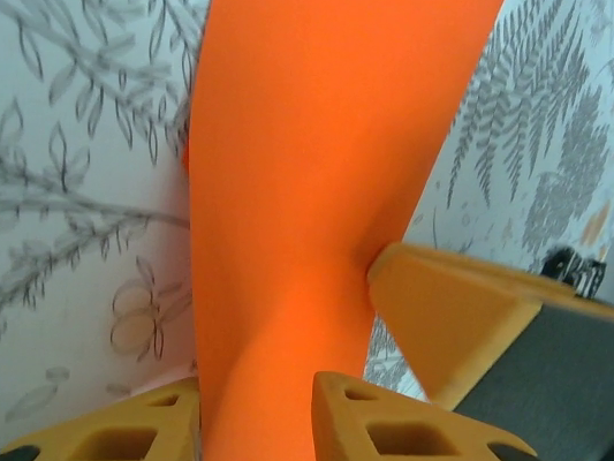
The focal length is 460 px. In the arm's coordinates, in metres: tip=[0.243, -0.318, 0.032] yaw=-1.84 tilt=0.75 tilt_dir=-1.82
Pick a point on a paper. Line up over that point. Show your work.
Paper: at (338, 123)
Spot straight below the gripper: (207, 353)
Error right in the image ≈ 0.043 m
Error up in the image ≈ 0.047 m
Image right, in the arm's axes = (cos(yaw), sin(yaw)) = (cos(-1.84), sin(-1.84)) = (-0.266, -0.964)
Image up, in the arm's axes = (-sin(yaw), cos(yaw)) = (0.964, -0.266)
Move = error right × image right + error up × image up = 0.043 × (-0.266, -0.964) + 0.047 × (0.964, -0.266) = (0.034, -0.054) m
Goal = tip + move = (0.243, -0.318) + (0.034, -0.054) = (0.277, -0.372) m
Distance to move = √(0.034² + (-0.054)²) = 0.064 m
Already lined up (within 0.02 m)? 0.064 ≥ 0.02, so no
